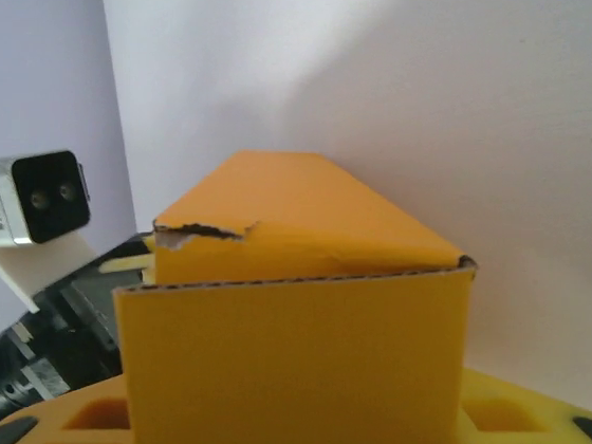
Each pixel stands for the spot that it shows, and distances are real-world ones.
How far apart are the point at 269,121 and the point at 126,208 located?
518 mm

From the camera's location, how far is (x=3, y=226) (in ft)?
0.64

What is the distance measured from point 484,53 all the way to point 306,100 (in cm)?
9.8

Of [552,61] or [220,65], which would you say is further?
[220,65]

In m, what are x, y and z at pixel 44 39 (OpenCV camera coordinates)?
(-0.365, -0.265, 0.598)

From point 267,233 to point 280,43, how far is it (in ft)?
0.61

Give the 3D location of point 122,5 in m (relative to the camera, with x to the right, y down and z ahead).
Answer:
(-0.214, -0.266, 0.506)

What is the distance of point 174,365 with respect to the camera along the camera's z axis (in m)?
0.05

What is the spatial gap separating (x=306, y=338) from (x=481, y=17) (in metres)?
0.12

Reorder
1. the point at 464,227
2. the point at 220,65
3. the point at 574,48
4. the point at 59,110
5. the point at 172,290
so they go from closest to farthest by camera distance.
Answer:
the point at 172,290
the point at 574,48
the point at 464,227
the point at 220,65
the point at 59,110

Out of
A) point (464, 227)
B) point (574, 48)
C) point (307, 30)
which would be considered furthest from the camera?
point (307, 30)

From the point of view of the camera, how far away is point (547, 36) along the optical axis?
0.347 ft

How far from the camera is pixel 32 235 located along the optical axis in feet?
0.64

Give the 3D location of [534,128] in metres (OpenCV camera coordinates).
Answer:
(0.066, -0.026, 0.112)

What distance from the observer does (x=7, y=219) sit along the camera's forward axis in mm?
193

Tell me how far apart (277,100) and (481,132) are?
127 millimetres

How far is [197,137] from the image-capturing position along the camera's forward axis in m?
0.35

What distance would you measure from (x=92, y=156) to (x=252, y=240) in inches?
26.71

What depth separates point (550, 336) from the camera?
11.8 centimetres

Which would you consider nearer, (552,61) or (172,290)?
(172,290)

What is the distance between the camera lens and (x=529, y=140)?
114 millimetres

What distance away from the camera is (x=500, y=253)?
12.8 centimetres

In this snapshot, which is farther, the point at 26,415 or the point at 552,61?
the point at 552,61
